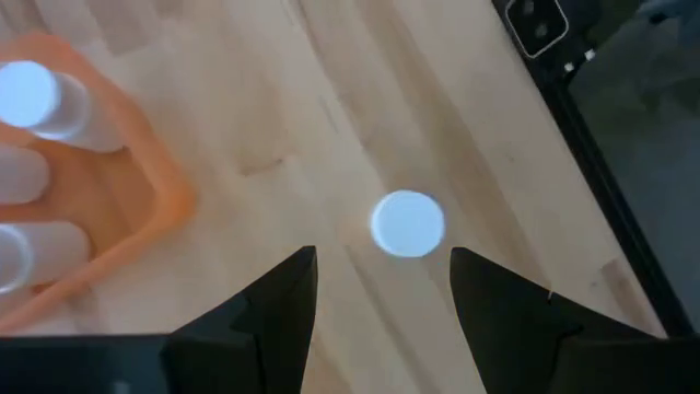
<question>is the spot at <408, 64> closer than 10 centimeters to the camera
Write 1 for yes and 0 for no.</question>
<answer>0</answer>
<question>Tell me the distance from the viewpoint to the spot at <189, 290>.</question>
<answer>Approx. 25.8 centimeters.</answer>
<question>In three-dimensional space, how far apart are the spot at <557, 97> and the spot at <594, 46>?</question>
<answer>Approx. 4.9 centimeters.</answer>
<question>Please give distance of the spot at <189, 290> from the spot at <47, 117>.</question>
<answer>Approx. 13.8 centimeters.</answer>
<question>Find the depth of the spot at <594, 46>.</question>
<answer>Approx. 23.0 centimeters.</answer>
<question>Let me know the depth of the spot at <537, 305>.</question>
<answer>Approx. 6.8 centimeters.</answer>
